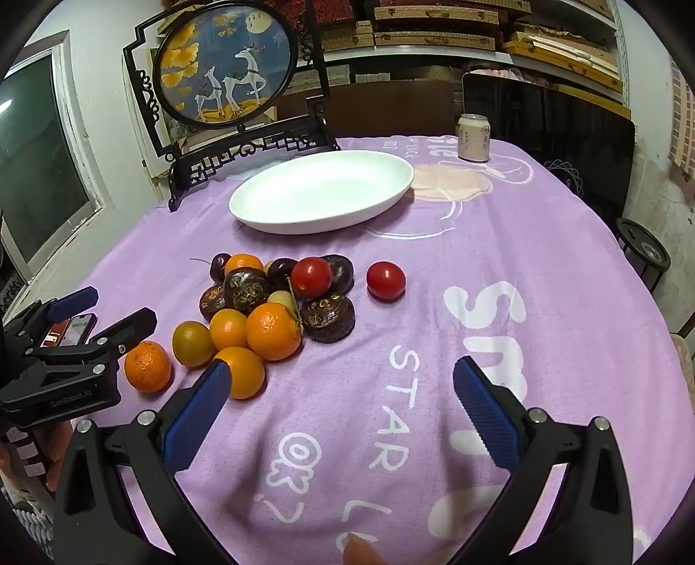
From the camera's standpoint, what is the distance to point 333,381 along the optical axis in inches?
6.67

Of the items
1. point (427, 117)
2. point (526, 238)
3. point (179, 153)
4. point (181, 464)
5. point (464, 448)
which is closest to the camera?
point (181, 464)

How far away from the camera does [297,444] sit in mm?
139

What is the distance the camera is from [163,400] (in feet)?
0.542

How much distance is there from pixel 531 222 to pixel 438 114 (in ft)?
3.140

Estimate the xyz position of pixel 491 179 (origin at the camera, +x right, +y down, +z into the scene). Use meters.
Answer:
(0.240, -0.169, 0.364)

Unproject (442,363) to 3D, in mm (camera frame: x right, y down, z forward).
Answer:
(66, 53, 166)

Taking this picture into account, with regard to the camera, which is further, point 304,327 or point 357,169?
point 357,169

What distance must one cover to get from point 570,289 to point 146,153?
170.6 cm

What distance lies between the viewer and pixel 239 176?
537 millimetres

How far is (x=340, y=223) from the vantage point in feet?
0.872

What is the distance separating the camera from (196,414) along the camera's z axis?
0.245 ft

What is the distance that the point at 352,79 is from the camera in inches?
38.27

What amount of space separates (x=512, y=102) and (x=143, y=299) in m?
3.111

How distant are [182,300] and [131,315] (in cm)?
13.6

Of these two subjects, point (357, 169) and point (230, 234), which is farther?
point (357, 169)

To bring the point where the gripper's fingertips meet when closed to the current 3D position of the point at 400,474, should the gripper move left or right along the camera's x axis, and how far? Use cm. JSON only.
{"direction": "right", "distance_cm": 3.0}

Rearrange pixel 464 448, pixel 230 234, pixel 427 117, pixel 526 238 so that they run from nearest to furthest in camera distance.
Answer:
pixel 464 448 < pixel 526 238 < pixel 230 234 < pixel 427 117

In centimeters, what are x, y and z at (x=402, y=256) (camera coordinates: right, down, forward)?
(5.6, -2.6, 25.4)

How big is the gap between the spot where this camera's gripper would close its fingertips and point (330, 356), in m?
0.058

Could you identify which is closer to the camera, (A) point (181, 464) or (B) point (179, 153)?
(A) point (181, 464)

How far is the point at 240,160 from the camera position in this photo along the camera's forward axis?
1.753 feet

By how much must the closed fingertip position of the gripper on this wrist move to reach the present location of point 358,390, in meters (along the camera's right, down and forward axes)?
(0.008, 0.032, 0.032)

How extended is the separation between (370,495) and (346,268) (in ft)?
0.562

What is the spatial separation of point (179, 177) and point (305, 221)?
457 mm

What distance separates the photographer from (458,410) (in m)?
0.140

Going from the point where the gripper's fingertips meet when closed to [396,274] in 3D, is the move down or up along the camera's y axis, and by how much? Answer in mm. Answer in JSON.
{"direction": "up", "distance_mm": 44}
